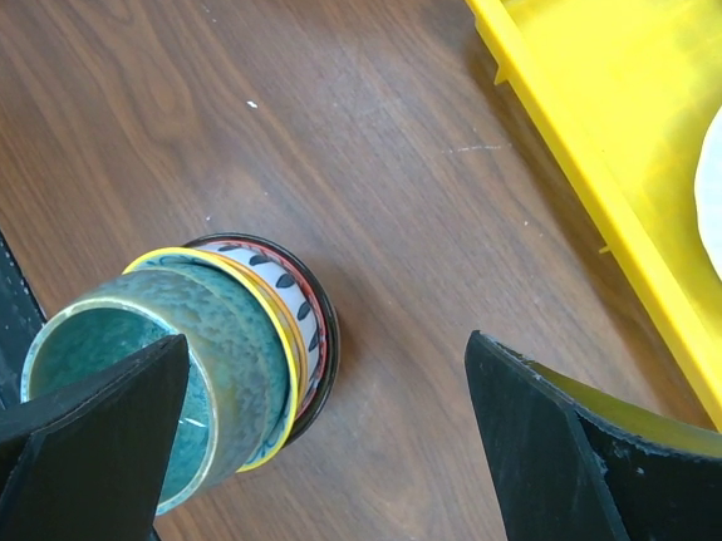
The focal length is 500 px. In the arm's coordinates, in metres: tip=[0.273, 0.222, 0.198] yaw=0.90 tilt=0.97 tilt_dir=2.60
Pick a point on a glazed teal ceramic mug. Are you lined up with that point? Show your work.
Glazed teal ceramic mug: at (237, 364)
Spot straight below the gripper: (380, 333)
Error right in the picture ≈ -0.045 m
Error up in the picture ≈ -0.010 m
Picture right, in the arm's axes = (cos(yaw), sin(yaw)) = (cos(0.90), sin(0.90)) = (0.622, 0.783)
Picture up, in the arm's axes = (-sin(yaw), cos(yaw)) = (-0.783, 0.622)
Move = error right * picture right + error up * picture up = -0.045 * (0.622, 0.783) + (-0.010) * (-0.783, 0.622) = (-0.020, -0.041) m
Goal = tip + move = (0.273, 0.222) + (-0.020, -0.041) = (0.253, 0.181) m
Length of the move = sqrt((-0.020)^2 + (-0.041)^2) = 0.046 m
Lined up (within 0.02 m)? 0.046 >= 0.02, so no
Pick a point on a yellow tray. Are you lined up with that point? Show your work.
Yellow tray: at (609, 58)
Spot straight below the gripper: (380, 333)
Error right in the picture ≈ 0.147 m
Error up in the picture ≈ 0.172 m
Picture right, in the arm's axes = (cos(yaw), sin(yaw)) = (cos(0.90), sin(0.90)) = (0.622, 0.783)
Picture up, in the arm's axes = (-sin(yaw), cos(yaw)) = (-0.783, 0.622)
Move = error right * picture right + error up * picture up = 0.147 * (0.622, 0.783) + 0.172 * (-0.783, 0.622) = (-0.043, 0.222) m
Goal = tip + move = (0.273, 0.222) + (-0.043, 0.222) = (0.230, 0.444) m
Length of the move = sqrt((-0.043)^2 + 0.222^2) = 0.226 m
Lined up (within 0.02 m)? 0.226 >= 0.02, so no
